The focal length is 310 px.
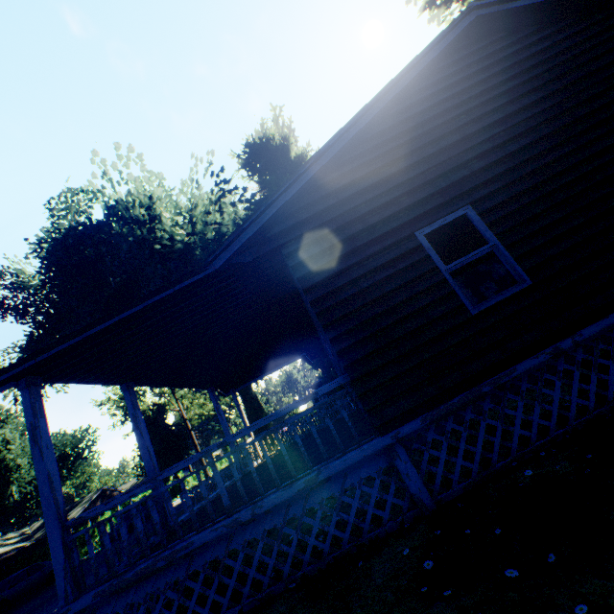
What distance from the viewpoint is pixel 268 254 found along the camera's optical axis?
5391mm

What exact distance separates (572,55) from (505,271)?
10.6 metres

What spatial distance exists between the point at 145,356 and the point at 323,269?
451 centimetres

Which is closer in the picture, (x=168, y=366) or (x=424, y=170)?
(x=424, y=170)

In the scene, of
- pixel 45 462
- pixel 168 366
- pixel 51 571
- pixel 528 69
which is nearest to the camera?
pixel 45 462

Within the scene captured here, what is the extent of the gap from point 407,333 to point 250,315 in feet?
13.4

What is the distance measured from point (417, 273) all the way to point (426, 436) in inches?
95.9

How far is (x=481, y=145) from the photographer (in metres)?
5.41

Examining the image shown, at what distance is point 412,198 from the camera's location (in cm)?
529

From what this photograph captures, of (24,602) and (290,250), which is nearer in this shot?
(290,250)

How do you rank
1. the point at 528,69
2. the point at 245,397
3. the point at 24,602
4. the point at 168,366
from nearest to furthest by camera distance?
the point at 528,69, the point at 168,366, the point at 24,602, the point at 245,397

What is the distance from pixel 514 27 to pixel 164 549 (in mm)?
10796

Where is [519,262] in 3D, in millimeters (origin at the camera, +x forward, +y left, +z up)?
(4766, -3299, 693)

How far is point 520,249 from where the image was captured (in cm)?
482

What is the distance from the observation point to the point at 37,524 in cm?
3866

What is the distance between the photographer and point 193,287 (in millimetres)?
4926

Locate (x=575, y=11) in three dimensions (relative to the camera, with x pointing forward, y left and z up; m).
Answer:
(5.82, -5.08, 5.59)

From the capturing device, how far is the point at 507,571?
2428 millimetres

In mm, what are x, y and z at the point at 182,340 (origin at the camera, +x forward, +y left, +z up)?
(6922, 2801, -746)

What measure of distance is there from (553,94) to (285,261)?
567 centimetres

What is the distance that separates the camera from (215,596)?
13.5 ft

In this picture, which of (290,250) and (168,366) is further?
(168,366)

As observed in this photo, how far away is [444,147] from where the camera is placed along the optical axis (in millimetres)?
5484
